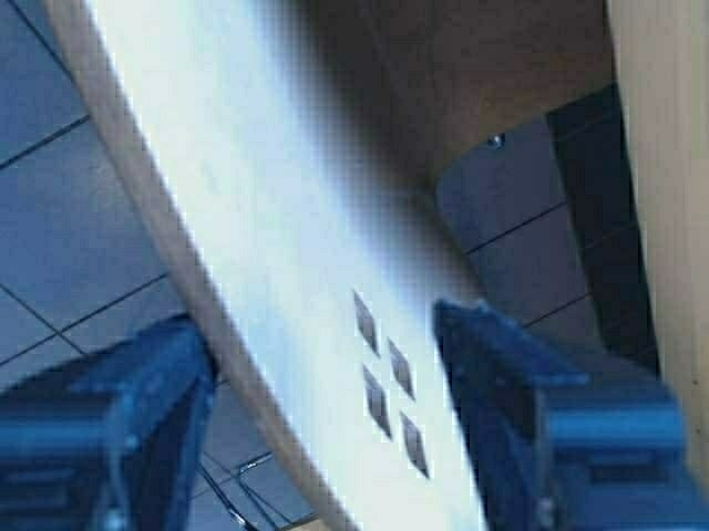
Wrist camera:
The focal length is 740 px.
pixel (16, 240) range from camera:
102.1 centimetres.
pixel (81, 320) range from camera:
112.6 centimetres.
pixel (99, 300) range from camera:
112.0 centimetres.
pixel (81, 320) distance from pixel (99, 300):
4.3 centimetres.
